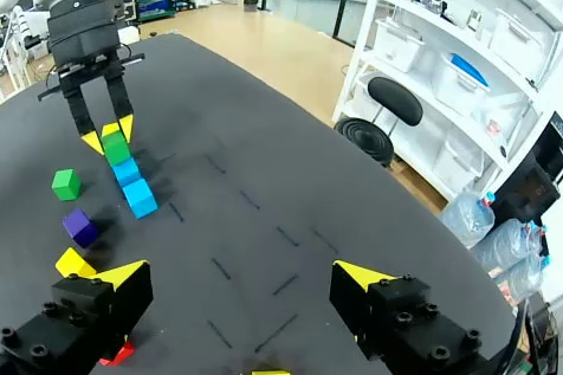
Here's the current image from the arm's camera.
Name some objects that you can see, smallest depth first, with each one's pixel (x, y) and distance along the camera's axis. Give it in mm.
yellow cube: [70, 263], 202 mm
purple cube: [77, 224], 232 mm
green cube: [66, 185], 262 mm
blue cube: [137, 194], 268 mm
green cube: [115, 146], 273 mm
blue cube: [127, 172], 288 mm
black stool: [392, 96], 964 mm
white plastic bin: [459, 161], 1033 mm
white plastic bin: [398, 45], 1038 mm

